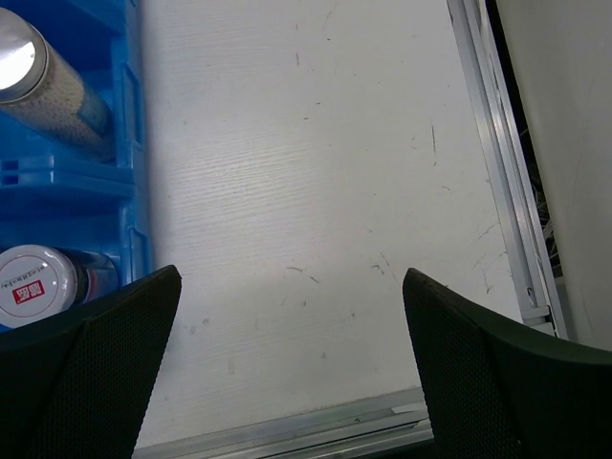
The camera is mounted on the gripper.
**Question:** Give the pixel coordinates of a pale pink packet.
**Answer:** no pale pink packet in this image

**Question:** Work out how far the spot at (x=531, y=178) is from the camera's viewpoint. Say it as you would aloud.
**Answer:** forty-four centimetres

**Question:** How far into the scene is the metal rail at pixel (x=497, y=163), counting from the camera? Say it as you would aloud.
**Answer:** forty-three centimetres

